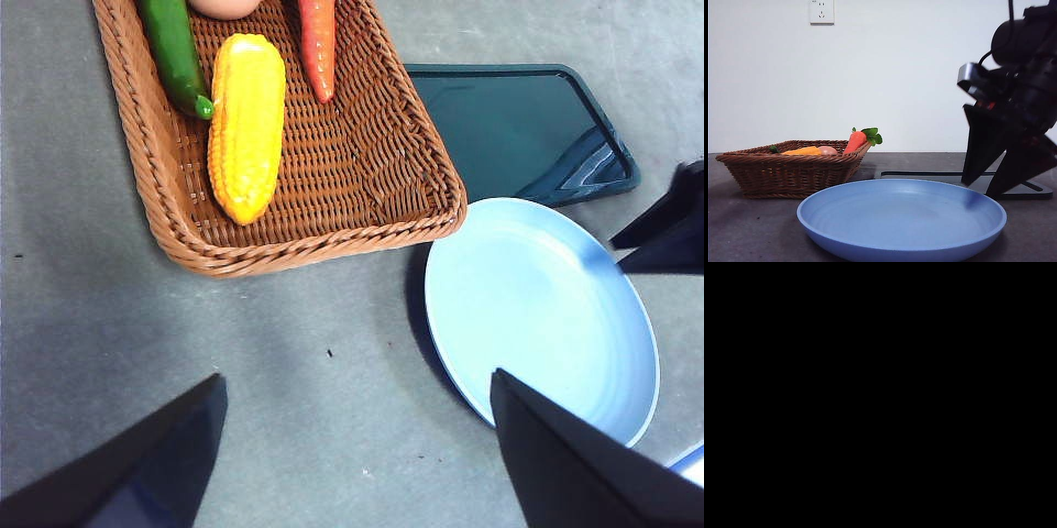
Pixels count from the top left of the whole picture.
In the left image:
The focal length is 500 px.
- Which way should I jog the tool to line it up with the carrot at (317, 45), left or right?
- Hmm, left.
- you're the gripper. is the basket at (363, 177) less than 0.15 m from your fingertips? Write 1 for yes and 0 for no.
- 0
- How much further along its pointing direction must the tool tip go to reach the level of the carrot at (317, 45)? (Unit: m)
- 0.312 m in the pointing direction.
